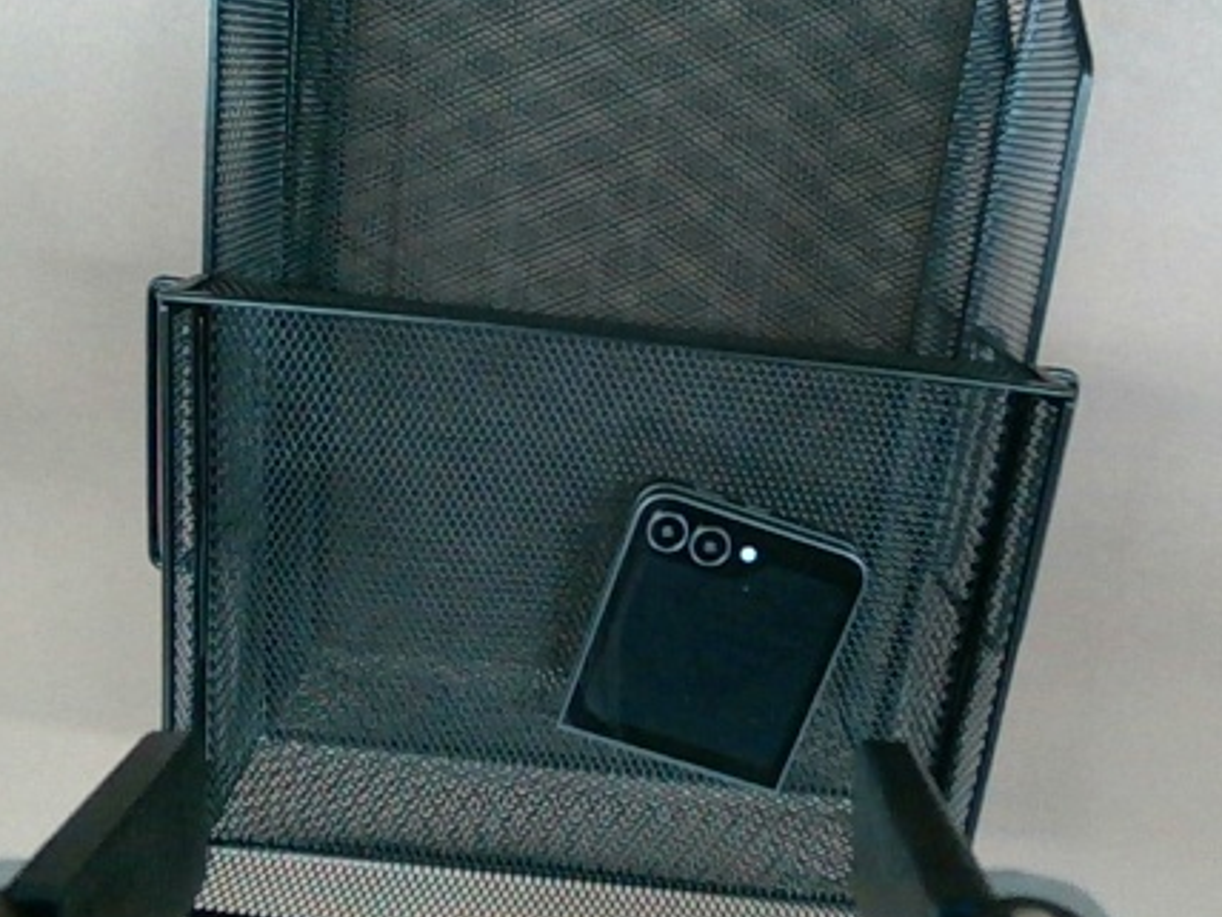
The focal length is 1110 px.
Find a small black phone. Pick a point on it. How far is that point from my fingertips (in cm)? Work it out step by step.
Where the fingertips would meet: at (539, 767), depth ≈ 16.4 cm
Small black phone: at (723, 618), depth ≈ 32.7 cm
Forward = object depth - fingertip depth = 32.7 - 16.4 = 16.3 cm
Right of the fingertips ≈ 4.4 cm
Down from the fingertips ≈ 1.5 cm
Distance = sqrt(forward^2 + right^2 + down^2) = sqrt(16.3^2 + 4.4^2 + 1.5^2) = 16.9 cm
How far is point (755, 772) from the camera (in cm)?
33.7
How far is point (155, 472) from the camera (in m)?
0.327
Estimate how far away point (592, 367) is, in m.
0.322
